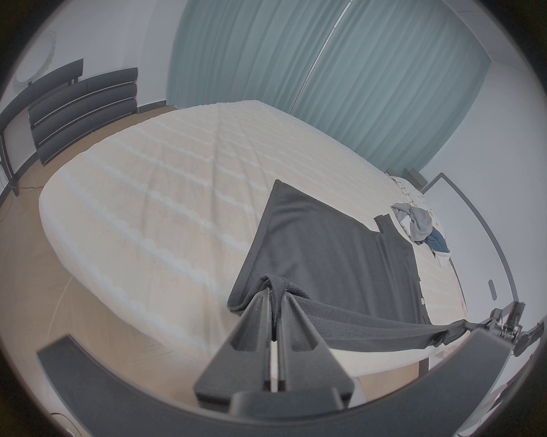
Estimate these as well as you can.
How far into the scene is pixel (362,141), counting from the camera? Reply in plain English.
Answer:
Pixel (362,141) sits 1345 mm from the camera.
Which is closest to the camera between pixel (349,103) and pixel (282,168)? Reply in plain English.
Answer:
Between pixel (349,103) and pixel (282,168), the one more in the foreground is pixel (282,168).
How far do you reckon pixel (380,233) is from pixel (349,103)? Reply in plain English.
Answer:
In the real scene, pixel (380,233) and pixel (349,103) are separated by 1442 mm, point to point.
